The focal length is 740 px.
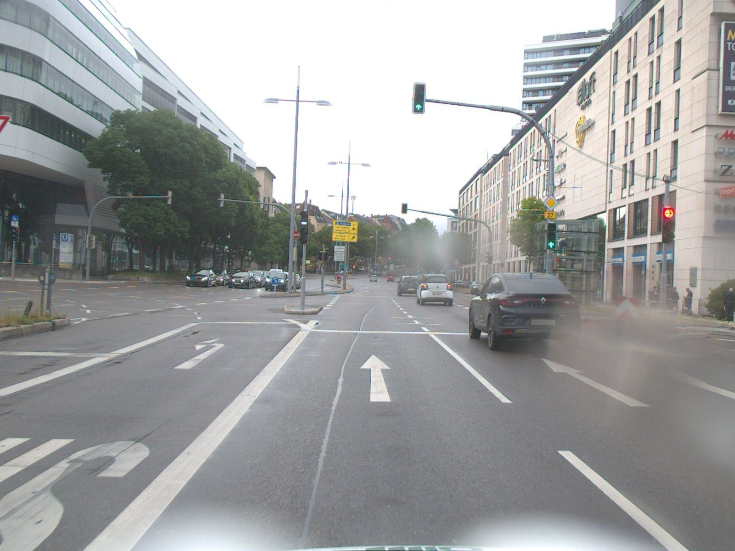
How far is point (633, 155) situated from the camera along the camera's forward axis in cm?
5766

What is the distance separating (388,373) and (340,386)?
1.40 m

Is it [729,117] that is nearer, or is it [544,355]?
[544,355]

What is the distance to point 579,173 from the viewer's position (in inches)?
2886

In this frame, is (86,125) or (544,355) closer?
(544,355)

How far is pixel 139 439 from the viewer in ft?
22.9

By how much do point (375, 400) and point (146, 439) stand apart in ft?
10.3

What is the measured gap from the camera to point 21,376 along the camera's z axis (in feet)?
35.2

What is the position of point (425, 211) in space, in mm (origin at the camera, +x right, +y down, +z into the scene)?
(4303, -4520, 54681)

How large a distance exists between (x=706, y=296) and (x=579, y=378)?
37360 millimetres

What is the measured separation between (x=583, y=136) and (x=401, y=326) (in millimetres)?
55785

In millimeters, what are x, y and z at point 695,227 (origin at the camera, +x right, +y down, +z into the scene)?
(20453, -2831, 45761)

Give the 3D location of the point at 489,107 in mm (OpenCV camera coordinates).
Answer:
(4329, -5694, 26241)

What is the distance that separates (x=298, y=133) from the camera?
4956cm

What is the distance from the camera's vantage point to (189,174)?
75.5m

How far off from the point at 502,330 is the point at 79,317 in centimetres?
1467

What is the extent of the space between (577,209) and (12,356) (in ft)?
219

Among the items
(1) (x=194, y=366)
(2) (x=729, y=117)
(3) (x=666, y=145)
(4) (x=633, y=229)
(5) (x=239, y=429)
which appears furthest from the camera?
(4) (x=633, y=229)

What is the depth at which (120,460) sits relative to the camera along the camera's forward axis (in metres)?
6.17

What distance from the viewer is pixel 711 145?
44.5m

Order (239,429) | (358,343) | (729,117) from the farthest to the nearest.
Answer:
(729,117), (358,343), (239,429)

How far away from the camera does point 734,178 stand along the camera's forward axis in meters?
44.6

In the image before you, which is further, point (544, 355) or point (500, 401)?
point (544, 355)
